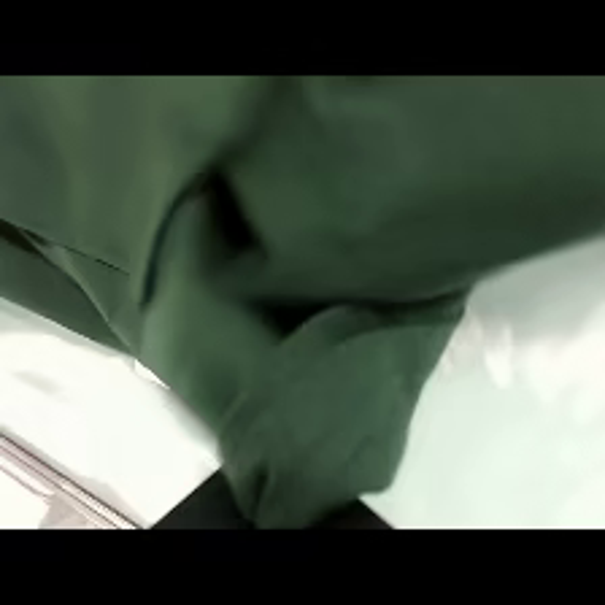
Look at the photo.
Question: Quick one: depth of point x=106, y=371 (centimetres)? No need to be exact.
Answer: 37

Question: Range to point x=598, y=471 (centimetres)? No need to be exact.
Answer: 22

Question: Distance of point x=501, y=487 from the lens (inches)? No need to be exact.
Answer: 10

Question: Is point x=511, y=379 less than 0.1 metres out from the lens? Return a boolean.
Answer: false

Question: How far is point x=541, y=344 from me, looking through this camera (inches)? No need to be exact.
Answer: 9

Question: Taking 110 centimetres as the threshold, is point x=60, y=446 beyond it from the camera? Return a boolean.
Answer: false

